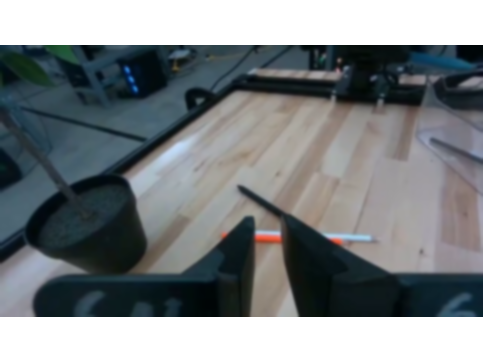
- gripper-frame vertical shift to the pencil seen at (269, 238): 13 centimetres down
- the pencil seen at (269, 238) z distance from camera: 34 centimetres
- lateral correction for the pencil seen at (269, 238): Right
